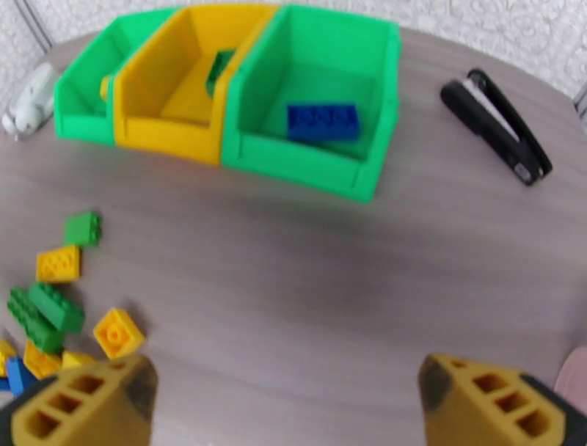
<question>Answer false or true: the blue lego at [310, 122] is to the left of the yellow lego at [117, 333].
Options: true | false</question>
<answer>false</answer>
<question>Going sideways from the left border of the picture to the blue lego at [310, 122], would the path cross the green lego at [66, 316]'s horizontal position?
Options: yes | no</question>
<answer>yes</answer>
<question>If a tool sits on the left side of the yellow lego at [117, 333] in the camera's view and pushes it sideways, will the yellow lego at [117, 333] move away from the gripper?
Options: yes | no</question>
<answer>no</answer>
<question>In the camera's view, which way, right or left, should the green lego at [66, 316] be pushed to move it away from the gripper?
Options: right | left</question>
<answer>left</answer>
